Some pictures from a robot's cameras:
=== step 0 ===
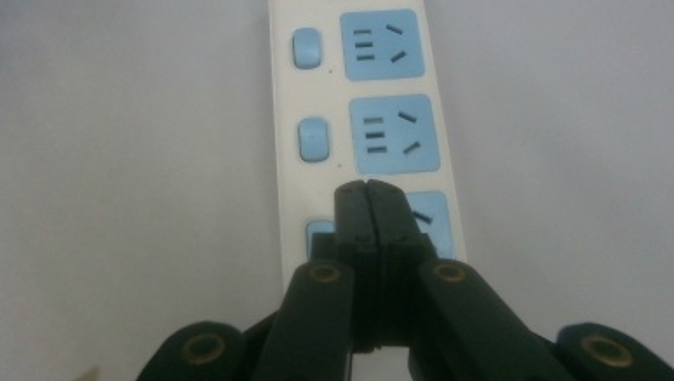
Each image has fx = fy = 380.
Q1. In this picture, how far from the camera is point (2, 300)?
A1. 161 mm

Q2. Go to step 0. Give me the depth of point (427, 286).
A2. 70 mm

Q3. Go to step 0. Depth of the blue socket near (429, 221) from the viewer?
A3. 147 mm

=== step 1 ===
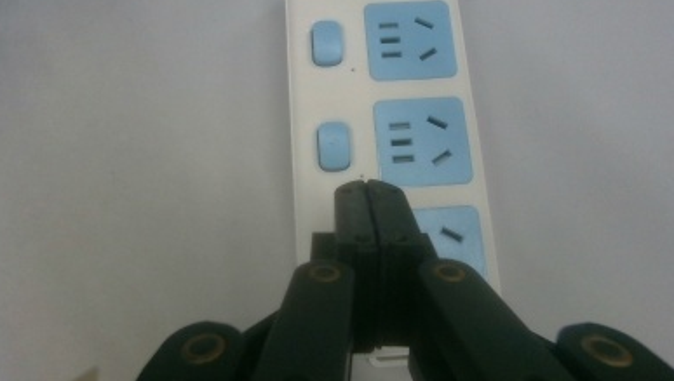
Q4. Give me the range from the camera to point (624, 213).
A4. 167 mm

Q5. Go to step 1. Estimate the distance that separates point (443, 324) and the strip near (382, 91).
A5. 101 mm

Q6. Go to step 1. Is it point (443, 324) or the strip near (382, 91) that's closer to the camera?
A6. Point (443, 324)

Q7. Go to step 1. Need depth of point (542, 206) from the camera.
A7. 166 mm

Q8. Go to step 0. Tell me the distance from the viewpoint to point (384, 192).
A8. 110 mm

